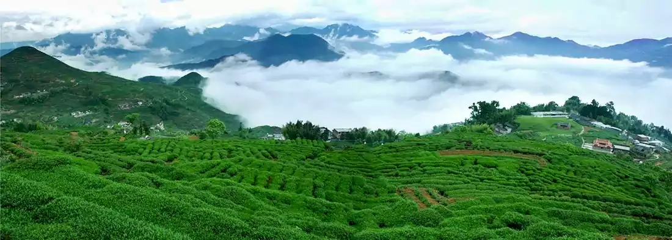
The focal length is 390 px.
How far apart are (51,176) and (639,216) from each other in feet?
140

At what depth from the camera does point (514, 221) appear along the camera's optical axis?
24.7 metres

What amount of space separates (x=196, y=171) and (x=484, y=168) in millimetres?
30494

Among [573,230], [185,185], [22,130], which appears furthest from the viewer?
[22,130]

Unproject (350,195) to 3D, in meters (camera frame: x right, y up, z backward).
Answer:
(1.26, -6.34, -32.56)

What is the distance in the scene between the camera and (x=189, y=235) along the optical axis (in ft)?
65.1

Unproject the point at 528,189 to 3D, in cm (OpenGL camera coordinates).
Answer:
(1820, -654, -3656)

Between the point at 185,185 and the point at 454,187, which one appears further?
the point at 454,187

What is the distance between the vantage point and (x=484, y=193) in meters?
33.0

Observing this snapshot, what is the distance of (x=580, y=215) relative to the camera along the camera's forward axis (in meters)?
27.0

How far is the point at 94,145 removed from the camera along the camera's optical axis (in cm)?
4788

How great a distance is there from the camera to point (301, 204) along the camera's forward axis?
1076 inches

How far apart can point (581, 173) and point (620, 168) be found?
33.7ft

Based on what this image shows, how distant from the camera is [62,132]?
70.0 meters

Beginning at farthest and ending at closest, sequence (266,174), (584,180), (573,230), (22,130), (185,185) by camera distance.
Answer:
(22,130) → (584,180) → (266,174) → (185,185) → (573,230)

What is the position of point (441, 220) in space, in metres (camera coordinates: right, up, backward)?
(7.03, -6.68, -25.75)

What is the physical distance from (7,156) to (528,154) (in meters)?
57.4

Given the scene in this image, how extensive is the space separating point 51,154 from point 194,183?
14.6 metres

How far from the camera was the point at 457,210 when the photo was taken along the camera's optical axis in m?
27.9

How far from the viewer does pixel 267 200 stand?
1065 inches

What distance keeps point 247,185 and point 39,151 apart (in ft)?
69.1

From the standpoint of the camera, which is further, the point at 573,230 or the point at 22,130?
the point at 22,130

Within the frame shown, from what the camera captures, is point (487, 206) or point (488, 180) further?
point (488, 180)
